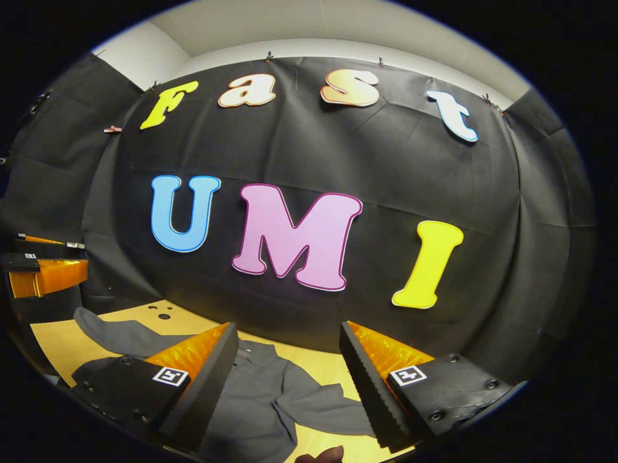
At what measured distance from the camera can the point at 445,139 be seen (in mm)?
416

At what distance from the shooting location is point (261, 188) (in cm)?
50.9

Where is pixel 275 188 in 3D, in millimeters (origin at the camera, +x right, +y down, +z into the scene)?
(-84, -123, 507)

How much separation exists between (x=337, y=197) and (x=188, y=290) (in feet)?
1.929

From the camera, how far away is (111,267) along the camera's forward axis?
494 mm

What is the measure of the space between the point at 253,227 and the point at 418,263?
0.461m

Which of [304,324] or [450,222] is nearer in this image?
[450,222]

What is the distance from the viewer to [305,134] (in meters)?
0.468

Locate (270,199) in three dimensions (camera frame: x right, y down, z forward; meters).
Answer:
(-0.097, -0.093, 0.516)

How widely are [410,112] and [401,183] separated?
239 mm

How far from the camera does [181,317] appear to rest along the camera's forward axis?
0.570m

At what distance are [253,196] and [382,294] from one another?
0.463 metres

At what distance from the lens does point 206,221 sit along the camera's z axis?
54.1 centimetres

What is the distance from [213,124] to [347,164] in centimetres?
42.0

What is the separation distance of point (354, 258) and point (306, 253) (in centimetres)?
12.7

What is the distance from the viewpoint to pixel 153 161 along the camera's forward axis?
1.737 ft

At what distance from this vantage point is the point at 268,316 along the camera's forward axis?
1.933 feet

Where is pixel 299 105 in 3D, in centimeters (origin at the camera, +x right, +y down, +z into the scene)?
(-1.5, -38.2, 45.8)

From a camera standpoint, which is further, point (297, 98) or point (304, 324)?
point (304, 324)

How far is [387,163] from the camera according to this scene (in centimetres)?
47.7
